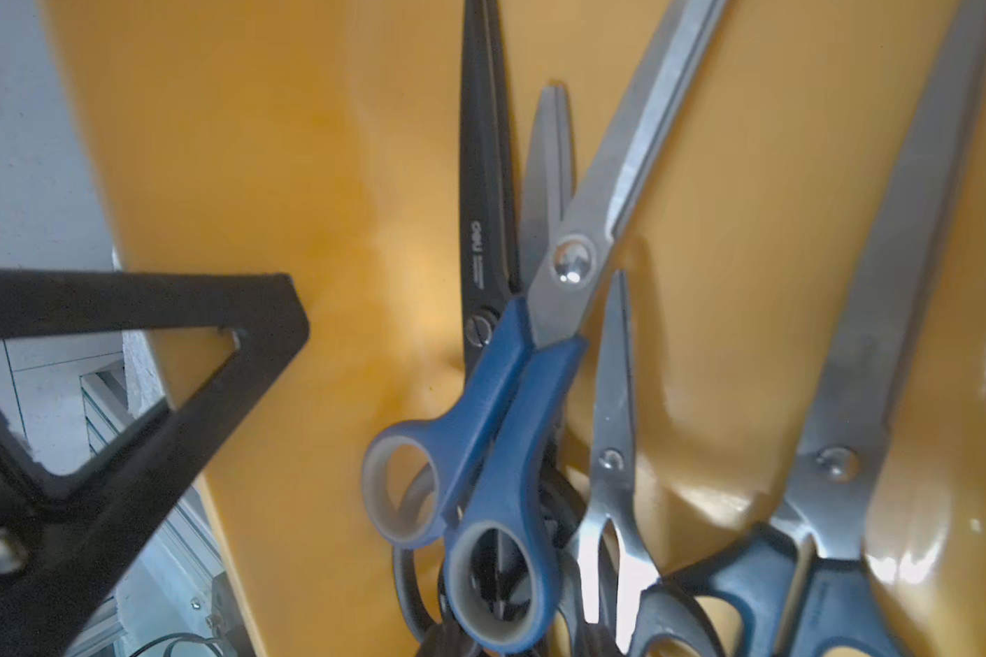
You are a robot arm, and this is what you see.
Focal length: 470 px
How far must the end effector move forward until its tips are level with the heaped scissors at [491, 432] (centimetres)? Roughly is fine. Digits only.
3
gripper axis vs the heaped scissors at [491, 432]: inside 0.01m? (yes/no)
no
